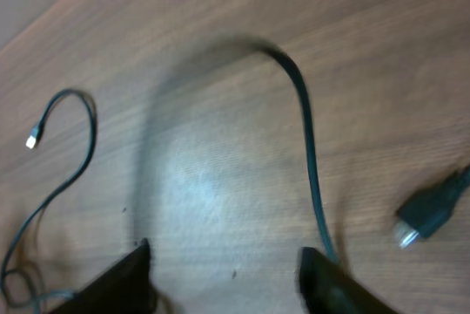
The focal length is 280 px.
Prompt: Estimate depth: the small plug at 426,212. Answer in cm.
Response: 16.5 cm

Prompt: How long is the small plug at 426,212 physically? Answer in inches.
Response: 2.0 in

